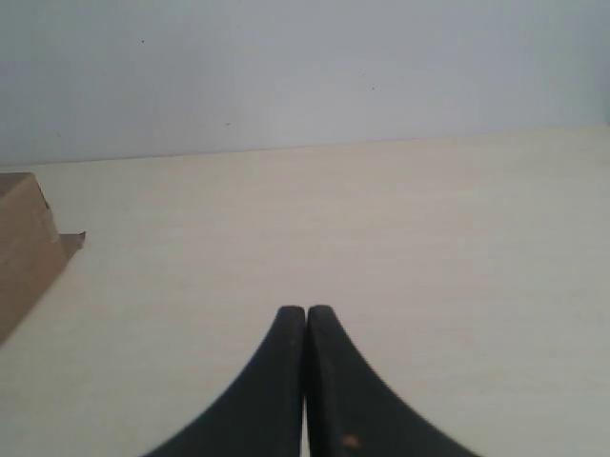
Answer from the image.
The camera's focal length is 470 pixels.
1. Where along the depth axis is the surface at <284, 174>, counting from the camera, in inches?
25.0 in.
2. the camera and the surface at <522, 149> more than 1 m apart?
No
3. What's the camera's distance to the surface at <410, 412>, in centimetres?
7.3 cm, roughly.
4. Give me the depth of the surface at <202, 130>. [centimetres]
It's roughly 69.8 cm from the lens.
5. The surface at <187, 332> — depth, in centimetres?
Depth: 39.3 cm.
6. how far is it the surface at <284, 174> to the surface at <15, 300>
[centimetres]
Close to 34.2 cm.
